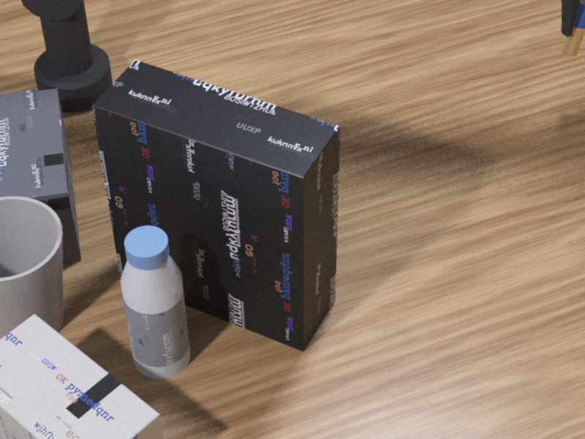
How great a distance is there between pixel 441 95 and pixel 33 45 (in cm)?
40.5

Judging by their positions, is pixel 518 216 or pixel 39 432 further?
pixel 518 216

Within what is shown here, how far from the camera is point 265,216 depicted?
839 millimetres

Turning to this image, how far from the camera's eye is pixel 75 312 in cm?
95.7

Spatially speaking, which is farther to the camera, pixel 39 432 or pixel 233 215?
pixel 233 215

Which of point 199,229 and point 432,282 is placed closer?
point 199,229

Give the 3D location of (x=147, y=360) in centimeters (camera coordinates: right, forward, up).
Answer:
(-10.8, 89.7, -10.5)

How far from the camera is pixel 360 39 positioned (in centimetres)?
119.8

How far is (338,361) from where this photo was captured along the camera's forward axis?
36.32 inches

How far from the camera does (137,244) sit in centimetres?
83.1

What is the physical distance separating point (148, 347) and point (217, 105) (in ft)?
0.610

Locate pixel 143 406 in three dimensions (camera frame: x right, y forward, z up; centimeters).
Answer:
(-9.9, 79.9, -12.4)

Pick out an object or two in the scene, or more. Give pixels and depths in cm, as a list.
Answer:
- bottle (154, 304): 84.9 cm

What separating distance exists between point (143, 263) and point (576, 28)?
45.6cm

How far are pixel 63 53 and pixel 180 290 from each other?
0.327 meters

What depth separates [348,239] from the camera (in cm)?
101.0

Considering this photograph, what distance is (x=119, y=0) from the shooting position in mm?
1245

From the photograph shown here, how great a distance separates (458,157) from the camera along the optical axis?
1.078 meters
